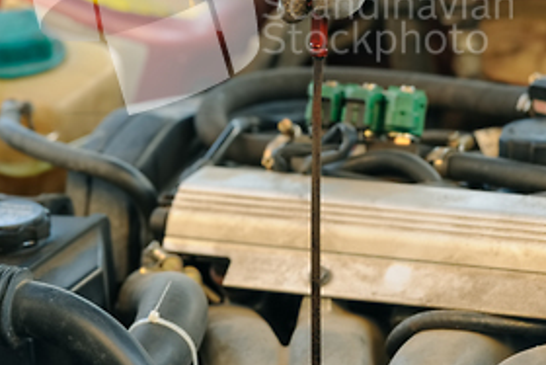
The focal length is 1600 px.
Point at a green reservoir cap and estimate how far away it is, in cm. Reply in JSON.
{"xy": [6, 45], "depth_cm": 137.6}
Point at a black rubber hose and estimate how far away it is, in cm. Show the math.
Location: (301, 79)
Edges: (203, 98), (523, 90)
Size in the image = √((523 - 203)² + (98 - 90)²) = 320 px
Actual size ≈ 26.3 cm
Depth = focal length · actual size / size in the image = 1600 · 26.3 / 320 = 131.5 cm
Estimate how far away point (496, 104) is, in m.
1.294
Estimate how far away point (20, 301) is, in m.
0.991
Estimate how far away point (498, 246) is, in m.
1.093
